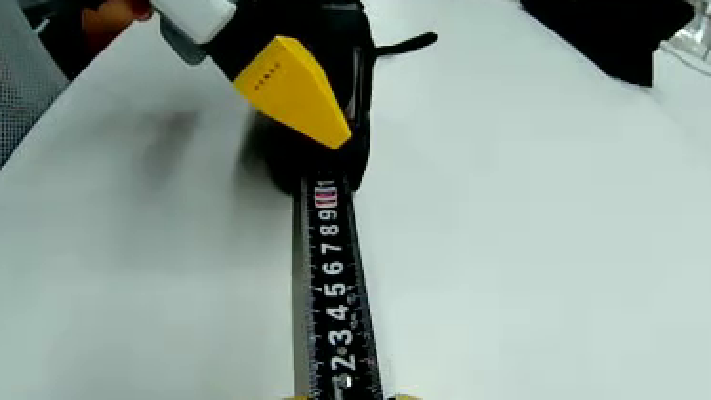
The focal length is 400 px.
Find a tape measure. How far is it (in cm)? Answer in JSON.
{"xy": [344, 391], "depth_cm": 11.3}
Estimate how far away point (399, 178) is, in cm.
22.0
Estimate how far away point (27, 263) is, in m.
0.157
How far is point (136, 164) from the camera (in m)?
0.214
